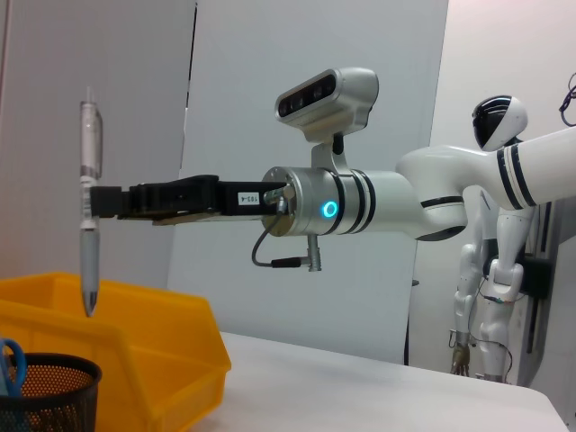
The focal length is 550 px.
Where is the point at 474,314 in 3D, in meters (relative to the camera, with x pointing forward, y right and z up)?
(2.276, 0.793, -0.399)

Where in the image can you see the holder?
(49, 391)

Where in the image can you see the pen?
(88, 207)

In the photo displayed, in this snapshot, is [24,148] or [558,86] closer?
[24,148]

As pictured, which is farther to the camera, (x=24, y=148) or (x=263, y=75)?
(x=263, y=75)

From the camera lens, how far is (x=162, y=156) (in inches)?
34.03

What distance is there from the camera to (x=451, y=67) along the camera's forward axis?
2.518 metres

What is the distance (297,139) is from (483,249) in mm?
1409

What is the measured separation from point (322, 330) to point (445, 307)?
1807mm

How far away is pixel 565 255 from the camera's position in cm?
187.1

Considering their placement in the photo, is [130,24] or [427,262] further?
[427,262]

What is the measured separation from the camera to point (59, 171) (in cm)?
63.4

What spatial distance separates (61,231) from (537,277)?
5.563 ft

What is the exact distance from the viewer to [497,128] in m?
2.003

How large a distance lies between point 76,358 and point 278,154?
558 millimetres

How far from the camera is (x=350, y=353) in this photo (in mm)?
866

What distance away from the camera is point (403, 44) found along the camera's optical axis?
32.86 inches

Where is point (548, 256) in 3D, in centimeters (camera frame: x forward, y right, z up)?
(190.6, 91.7, -13.4)

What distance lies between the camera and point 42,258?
2.057ft
